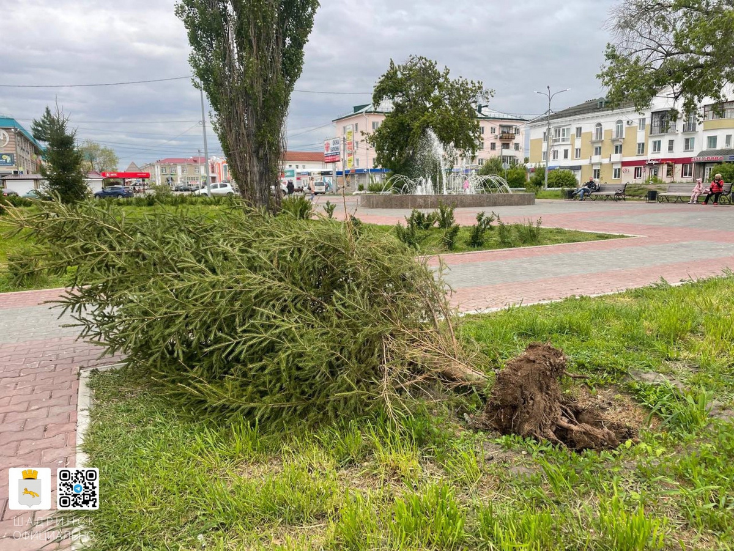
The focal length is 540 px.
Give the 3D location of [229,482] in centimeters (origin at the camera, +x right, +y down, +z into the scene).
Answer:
(-70, 105, 276)

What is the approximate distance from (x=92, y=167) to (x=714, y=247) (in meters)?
31.0

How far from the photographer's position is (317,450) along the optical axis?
296cm

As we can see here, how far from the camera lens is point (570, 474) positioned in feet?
8.35

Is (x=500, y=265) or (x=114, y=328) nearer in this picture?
(x=114, y=328)

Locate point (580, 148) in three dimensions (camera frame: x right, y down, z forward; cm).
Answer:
(2888, -1711, 7338)

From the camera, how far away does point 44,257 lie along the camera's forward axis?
13.3 ft

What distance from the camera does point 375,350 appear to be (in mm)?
3219

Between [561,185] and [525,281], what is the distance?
146 feet

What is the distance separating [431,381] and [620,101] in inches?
995

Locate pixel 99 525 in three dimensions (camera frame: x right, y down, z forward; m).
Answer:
(-1.20, 1.13, 2.45)

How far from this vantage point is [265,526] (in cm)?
239

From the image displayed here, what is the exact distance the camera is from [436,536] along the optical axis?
7.18 ft

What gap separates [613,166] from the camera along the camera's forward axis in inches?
2736

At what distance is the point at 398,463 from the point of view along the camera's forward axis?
279 centimetres

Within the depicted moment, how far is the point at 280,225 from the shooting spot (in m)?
4.02

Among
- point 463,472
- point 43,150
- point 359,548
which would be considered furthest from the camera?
point 43,150

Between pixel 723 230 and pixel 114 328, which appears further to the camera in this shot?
pixel 723 230

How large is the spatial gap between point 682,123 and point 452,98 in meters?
36.3

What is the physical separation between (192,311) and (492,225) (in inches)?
484

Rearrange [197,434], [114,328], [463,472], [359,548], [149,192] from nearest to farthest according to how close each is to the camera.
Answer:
[359,548]
[463,472]
[197,434]
[114,328]
[149,192]

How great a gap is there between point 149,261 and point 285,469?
1961 millimetres

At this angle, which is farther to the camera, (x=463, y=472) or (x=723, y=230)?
(x=723, y=230)
